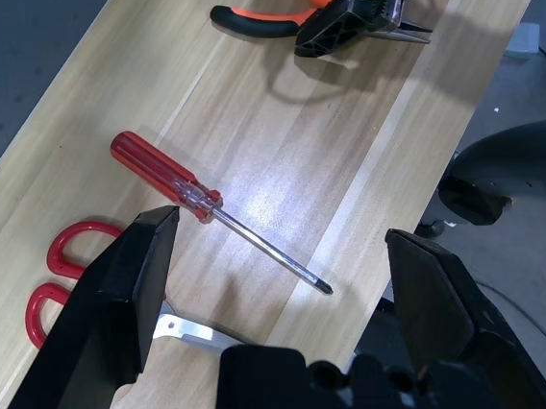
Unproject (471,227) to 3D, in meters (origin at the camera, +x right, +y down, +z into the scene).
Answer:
(0.419, 0.048, 0.813)

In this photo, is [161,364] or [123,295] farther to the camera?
[161,364]

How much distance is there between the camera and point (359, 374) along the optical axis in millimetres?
62

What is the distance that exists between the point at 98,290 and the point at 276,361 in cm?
4.3

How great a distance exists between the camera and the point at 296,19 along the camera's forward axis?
0.915 feet

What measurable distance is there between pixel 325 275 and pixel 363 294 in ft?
0.090

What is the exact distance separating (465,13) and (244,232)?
0.225 m

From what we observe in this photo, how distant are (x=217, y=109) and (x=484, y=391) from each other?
259 mm

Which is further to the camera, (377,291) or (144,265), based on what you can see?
(377,291)

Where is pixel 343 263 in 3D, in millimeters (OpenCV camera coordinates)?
(46, 39, 251)

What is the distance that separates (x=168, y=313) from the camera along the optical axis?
256mm

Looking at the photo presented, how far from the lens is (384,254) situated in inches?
9.86

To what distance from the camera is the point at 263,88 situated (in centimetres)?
28.6

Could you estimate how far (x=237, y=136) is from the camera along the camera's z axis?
0.280 metres

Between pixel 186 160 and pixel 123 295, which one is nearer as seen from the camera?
pixel 123 295

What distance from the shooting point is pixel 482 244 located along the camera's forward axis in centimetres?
80.4

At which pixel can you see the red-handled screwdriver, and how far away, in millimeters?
(171,179), 261 millimeters

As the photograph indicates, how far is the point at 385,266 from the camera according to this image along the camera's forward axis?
249 mm
